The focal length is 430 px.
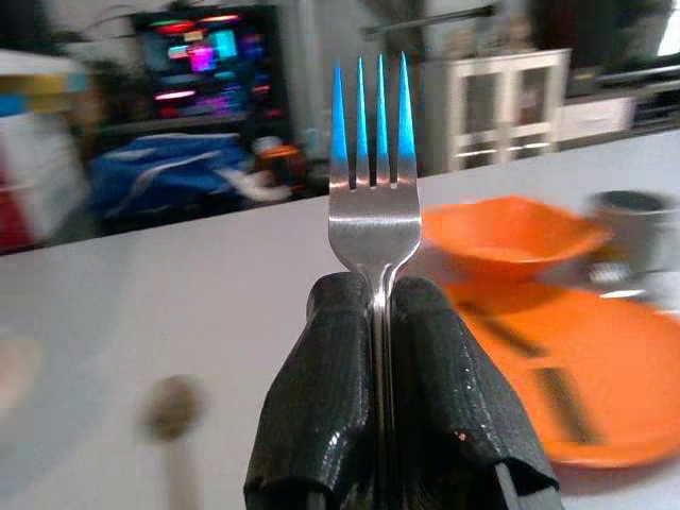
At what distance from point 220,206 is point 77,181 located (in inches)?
14.17

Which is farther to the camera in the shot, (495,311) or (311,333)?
(495,311)

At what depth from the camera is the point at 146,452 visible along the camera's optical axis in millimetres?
315

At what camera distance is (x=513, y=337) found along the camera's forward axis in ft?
1.243

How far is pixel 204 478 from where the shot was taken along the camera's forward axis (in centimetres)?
29.1

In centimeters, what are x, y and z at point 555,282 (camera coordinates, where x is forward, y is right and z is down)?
(44.2, 21.8, 2.7)

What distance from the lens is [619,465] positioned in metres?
0.260

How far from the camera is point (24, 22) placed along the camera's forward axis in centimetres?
88.7

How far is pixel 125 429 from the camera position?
33.4 cm

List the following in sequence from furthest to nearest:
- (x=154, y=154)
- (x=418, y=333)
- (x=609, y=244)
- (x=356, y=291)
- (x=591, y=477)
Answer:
(x=154, y=154) → (x=609, y=244) → (x=591, y=477) → (x=356, y=291) → (x=418, y=333)

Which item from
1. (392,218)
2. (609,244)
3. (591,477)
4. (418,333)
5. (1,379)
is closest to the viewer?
(418,333)

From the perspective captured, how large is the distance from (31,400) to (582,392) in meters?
0.453

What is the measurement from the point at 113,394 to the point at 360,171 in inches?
13.72

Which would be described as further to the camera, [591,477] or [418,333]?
[591,477]

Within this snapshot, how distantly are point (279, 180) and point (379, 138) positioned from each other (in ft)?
2.558

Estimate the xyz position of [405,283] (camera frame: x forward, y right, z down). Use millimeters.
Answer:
(99, 14, 6)

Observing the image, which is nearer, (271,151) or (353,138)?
(353,138)

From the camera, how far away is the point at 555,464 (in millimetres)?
270

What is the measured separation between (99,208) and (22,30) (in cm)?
42.2

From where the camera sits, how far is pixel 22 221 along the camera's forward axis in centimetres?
73.9

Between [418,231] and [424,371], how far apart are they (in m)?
0.059

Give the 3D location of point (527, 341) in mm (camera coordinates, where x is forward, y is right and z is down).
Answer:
(373, 160, 74)

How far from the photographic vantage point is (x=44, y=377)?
0.401 m
